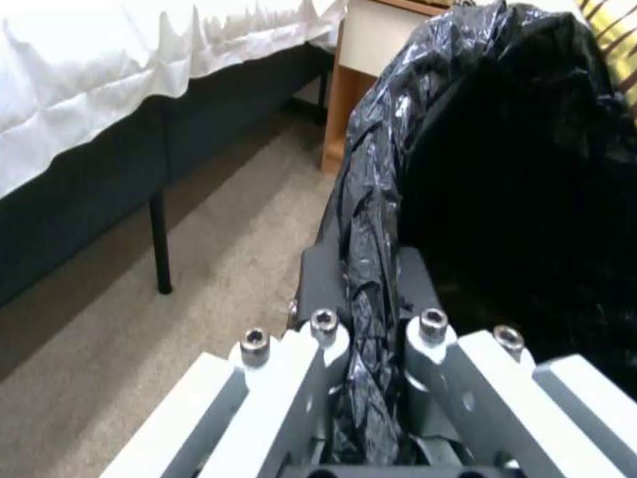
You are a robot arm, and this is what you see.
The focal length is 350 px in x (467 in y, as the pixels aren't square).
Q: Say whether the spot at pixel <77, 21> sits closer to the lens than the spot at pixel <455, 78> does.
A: Nope
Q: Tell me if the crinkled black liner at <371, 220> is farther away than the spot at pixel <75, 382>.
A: Nope
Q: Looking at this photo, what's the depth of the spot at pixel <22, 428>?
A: 19.3 inches
